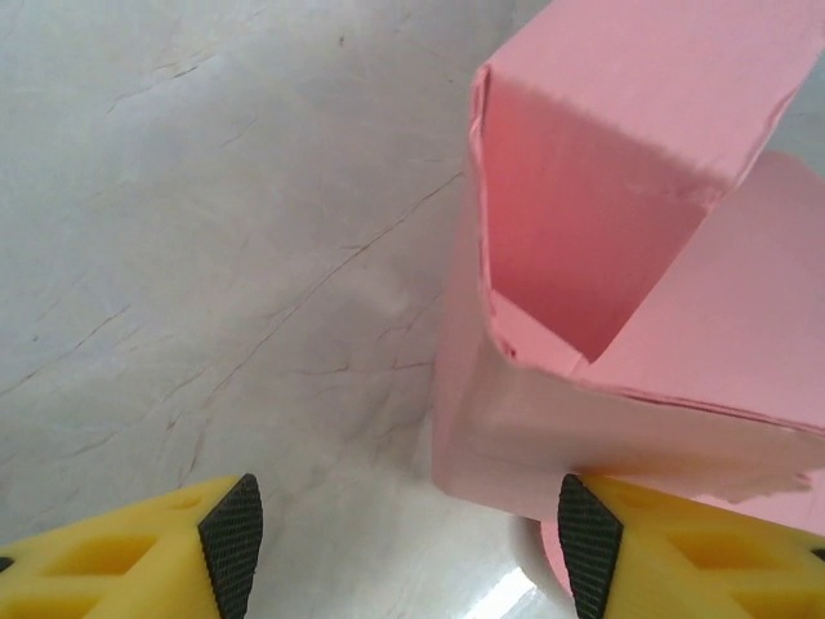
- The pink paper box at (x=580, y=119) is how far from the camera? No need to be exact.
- Estimated at 7 centimetres.
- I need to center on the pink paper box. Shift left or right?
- It's right for the pink paper box.
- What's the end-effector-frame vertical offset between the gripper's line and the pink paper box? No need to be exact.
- It's 7 centimetres up.
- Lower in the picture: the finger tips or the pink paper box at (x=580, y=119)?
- In the picture, the finger tips appear lower than the pink paper box at (x=580, y=119).
